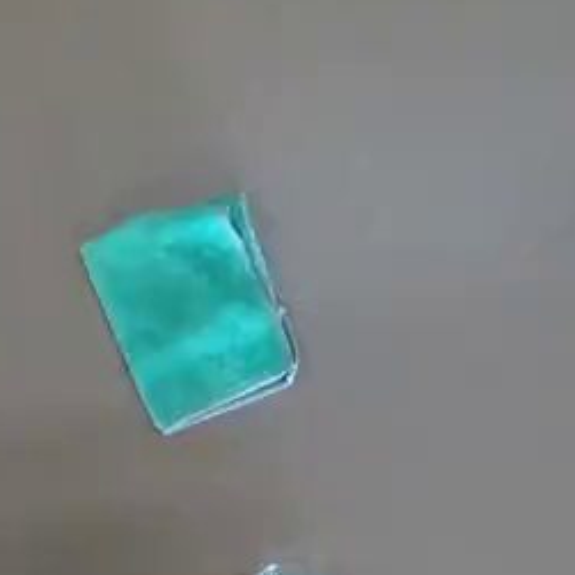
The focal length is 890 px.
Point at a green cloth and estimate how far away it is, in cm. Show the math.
Pixel: (179, 278)
Edge pixels: (157, 212), (234, 406)
Span in pixels = √((234 - 157)² + (406 - 212)²) = 209 px
Physical span ≈ 14.6 cm
Distance = focal length · physical span / span in pixels = 890 · 14.6 / 209 = 62.2 cm
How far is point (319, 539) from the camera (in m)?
0.644
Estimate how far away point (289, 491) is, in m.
0.642
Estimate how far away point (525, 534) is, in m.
0.638
